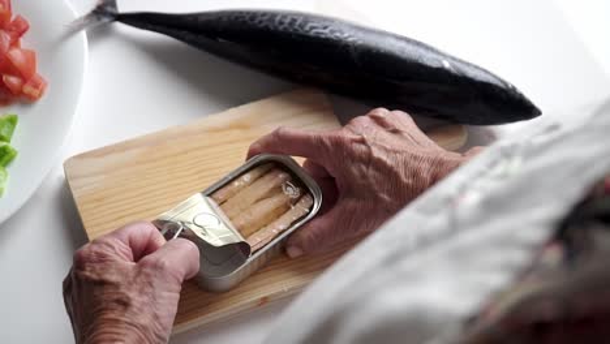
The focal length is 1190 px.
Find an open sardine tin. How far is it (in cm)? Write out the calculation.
Location: (226, 232)
Edges: (200, 248), (308, 176)
Size in the image = sqrt((308 - 200)^2 + (248 - 176)^2) = 130 px
Real size: about 10.2 cm
Depth = focal length * real size / size in the image = 1190 * 10.2 / 130 = 93.4 cm
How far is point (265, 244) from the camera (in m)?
0.933
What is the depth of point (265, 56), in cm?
105.7
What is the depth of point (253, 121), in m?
1.042
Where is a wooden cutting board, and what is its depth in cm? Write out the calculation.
Location: (197, 168)
Edges: (76, 203), (463, 141)
Size in the image = sqrt((463 - 76)^2 + (203 - 141)^2) = 392 px
Real size: about 33.1 cm
Depth = focal length * real size / size in the image = 1190 * 33.1 / 392 = 100.5 cm
